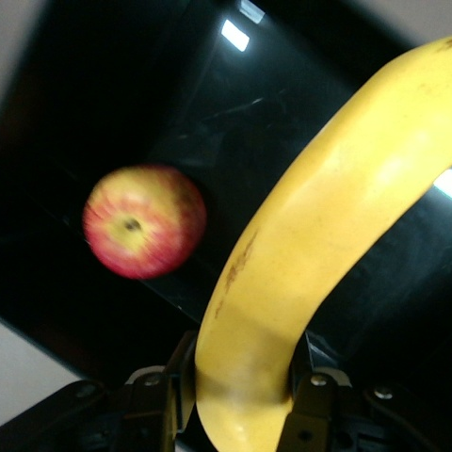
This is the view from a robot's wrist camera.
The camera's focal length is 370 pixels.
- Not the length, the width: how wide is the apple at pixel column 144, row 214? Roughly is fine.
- ~8 centimetres
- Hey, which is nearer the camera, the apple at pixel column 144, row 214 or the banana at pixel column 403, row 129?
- The banana
